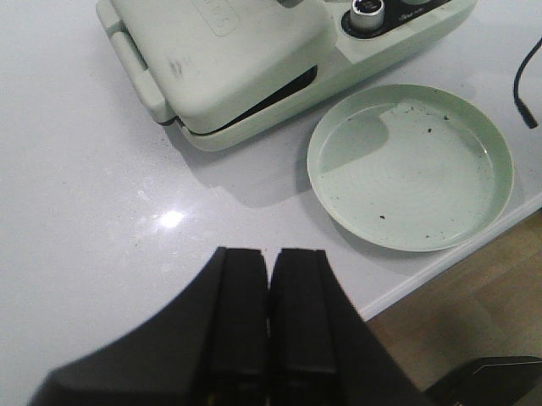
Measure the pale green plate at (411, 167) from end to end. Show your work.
Actual size: about 18.2 cm
Opposite edges: (308, 167), (512, 167)
Size in the image = 512 - 308 = 204 px
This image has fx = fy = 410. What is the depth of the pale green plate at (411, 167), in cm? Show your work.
Distance = focal length * actual size / size in the image = 410 * 18.2 / 204 = 36.6 cm
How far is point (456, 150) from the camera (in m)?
0.405
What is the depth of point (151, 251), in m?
0.394
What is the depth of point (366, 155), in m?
0.415
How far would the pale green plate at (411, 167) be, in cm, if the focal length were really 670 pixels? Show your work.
Distance = focal length * actual size / size in the image = 670 * 18.2 / 204 = 59.8 cm
